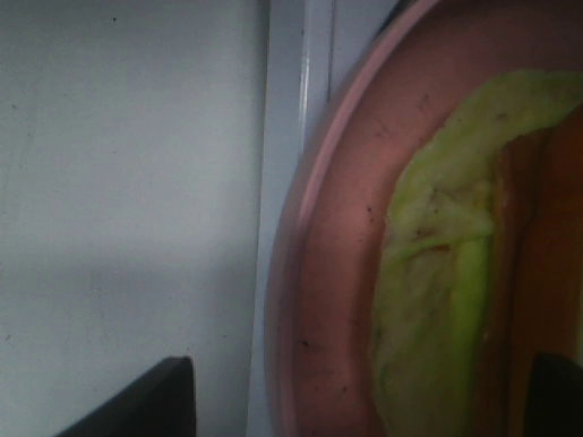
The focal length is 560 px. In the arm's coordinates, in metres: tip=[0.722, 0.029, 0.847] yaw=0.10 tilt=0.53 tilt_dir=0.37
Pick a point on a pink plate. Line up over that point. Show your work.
Pink plate: at (444, 45)
Going straight down, the gripper lands at: (299, 344)
Offset right in the image ≈ 0.051 m
Offset up in the image ≈ 0.078 m
Image right, in the arm's axes = (cos(yaw), sin(yaw)) = (cos(0.10), sin(0.10)) = (0.995, 0.100)
Image up, in the arm's axes = (-sin(yaw), cos(yaw)) = (-0.100, 0.995)
Move = offset right × image right + offset up × image up = 0.051 × (0.995, 0.100) + 0.078 × (-0.100, 0.995) = (0.043, 0.083) m
Goal = tip + move = (0.722, 0.029) + (0.043, 0.083) = (0.765, 0.112) m
Distance to move = √(0.043² + 0.083²) = 0.093 m
Lined up before the move (within 0.02 m)? 0.093 ≥ 0.02, so no
